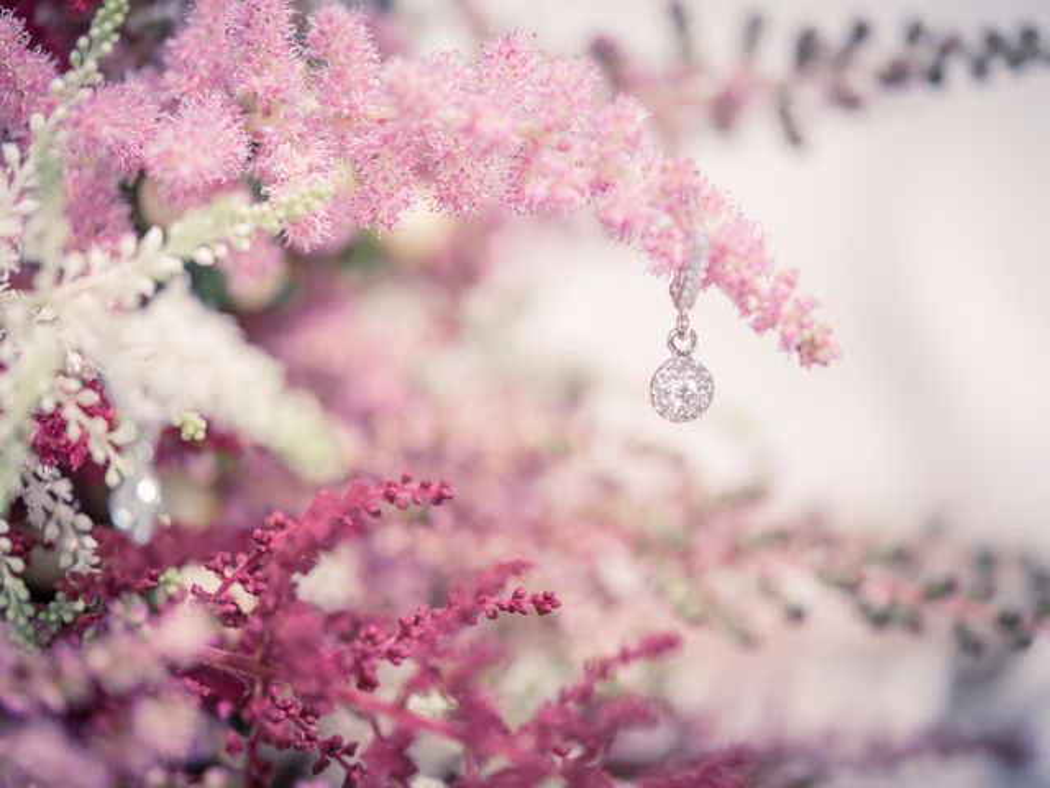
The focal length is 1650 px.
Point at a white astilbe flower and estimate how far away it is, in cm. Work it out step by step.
Pixel: (210, 381)
Edges: (109, 322), (345, 457)
Size in the image = √((345 − 109)² + (457 − 322)²) = 272 px
Physical size ≈ 3.8 cm
Depth = focal length × physical size ÷ size in the image = 1650 × 3.8 ÷ 272 = 23.1 cm
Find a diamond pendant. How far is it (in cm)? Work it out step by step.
Pixel: (681, 370)
Edges: (678, 422), (698, 230)
Size in the image = √((698 − 678)² + (422 − 230)²) = 193 px
Physical size ≈ 2.5 cm
Depth = focal length × physical size ÷ size in the image = 1650 × 2.5 ÷ 193 = 21.4 cm
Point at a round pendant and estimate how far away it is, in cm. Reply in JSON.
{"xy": [681, 389], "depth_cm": 21.5}
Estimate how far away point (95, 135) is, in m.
0.198
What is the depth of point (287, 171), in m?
0.205
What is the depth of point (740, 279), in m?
0.193
